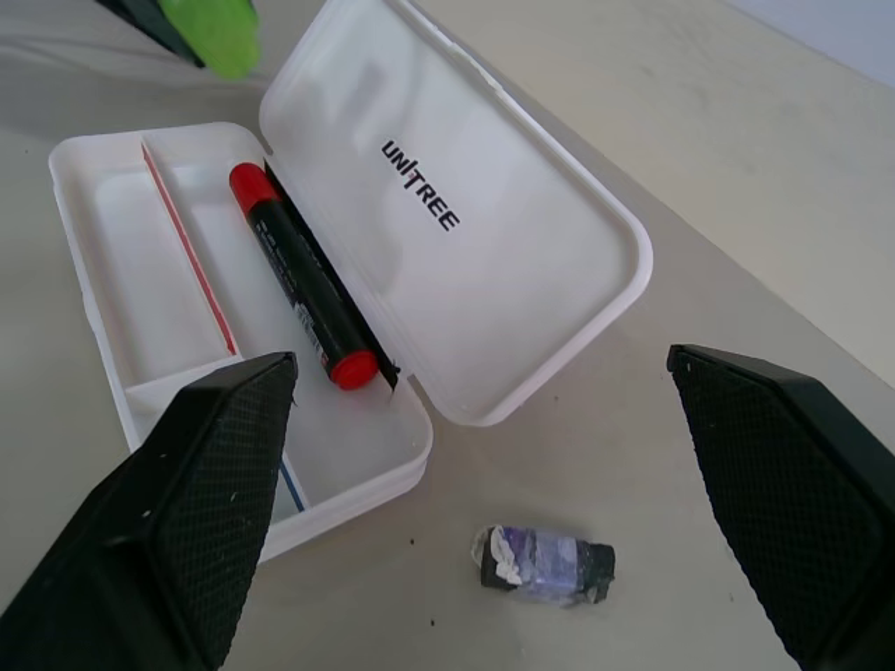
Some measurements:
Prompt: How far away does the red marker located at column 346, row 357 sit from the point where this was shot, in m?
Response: 0.184 m from the camera.

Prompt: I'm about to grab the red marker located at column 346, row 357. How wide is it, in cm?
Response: Something like 1.6 cm.

